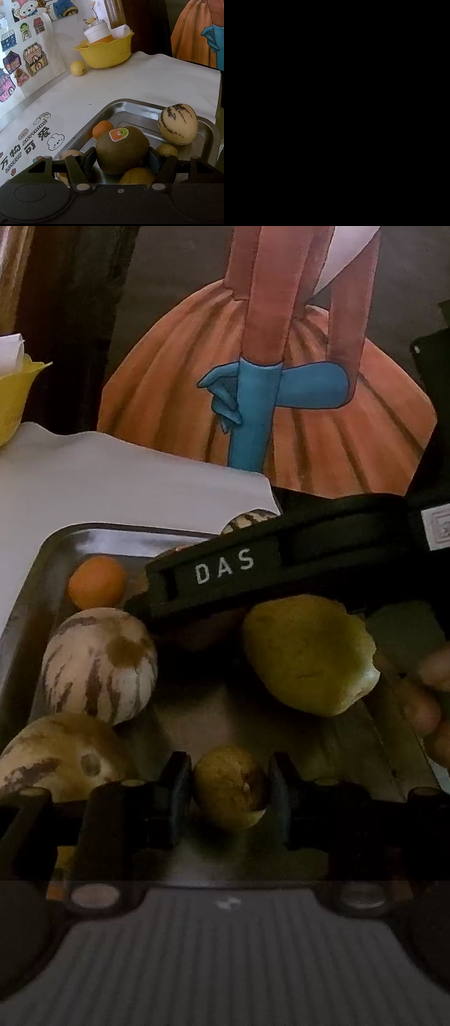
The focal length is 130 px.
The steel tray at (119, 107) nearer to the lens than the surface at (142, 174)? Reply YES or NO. NO
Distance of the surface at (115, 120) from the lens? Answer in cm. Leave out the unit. 22.7
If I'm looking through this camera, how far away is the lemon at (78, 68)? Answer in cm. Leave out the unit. 41.3
